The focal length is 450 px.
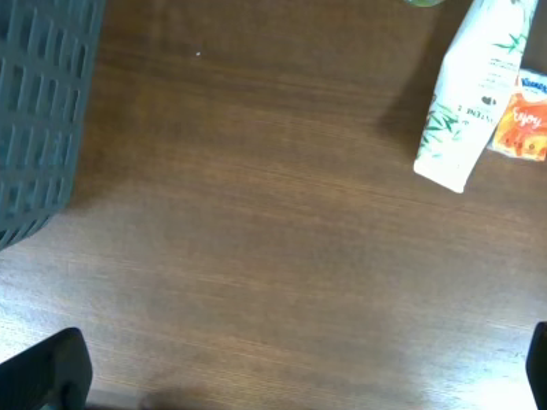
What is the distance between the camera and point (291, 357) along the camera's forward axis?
43.2 centimetres

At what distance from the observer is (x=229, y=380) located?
0.436m

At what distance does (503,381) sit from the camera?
423 millimetres

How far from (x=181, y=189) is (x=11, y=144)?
150 millimetres

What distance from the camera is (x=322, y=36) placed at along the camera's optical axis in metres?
0.408

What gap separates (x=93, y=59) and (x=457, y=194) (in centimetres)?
35.9

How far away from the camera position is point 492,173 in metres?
0.408

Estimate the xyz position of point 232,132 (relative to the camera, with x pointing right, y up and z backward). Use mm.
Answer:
(-37, 68, -418)

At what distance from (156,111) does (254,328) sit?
223mm

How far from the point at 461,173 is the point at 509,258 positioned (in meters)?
0.107

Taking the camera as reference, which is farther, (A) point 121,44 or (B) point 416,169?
(A) point 121,44

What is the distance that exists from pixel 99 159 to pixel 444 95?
319 millimetres

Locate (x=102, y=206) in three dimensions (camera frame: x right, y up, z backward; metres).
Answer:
(-0.158, -0.001, -0.429)

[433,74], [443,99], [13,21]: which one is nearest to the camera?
[13,21]

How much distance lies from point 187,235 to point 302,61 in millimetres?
195

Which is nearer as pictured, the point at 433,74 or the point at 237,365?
the point at 433,74

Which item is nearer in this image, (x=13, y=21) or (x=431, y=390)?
(x=13, y=21)

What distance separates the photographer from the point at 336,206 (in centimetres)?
41.8

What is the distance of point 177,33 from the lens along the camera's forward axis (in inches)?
16.31

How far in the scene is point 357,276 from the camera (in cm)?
42.3

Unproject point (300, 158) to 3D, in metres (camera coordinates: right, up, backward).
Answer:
(0.026, 0.044, -0.417)

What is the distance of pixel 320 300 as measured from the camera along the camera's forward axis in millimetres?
426

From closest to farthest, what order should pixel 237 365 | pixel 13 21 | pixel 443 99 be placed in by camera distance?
pixel 13 21, pixel 443 99, pixel 237 365
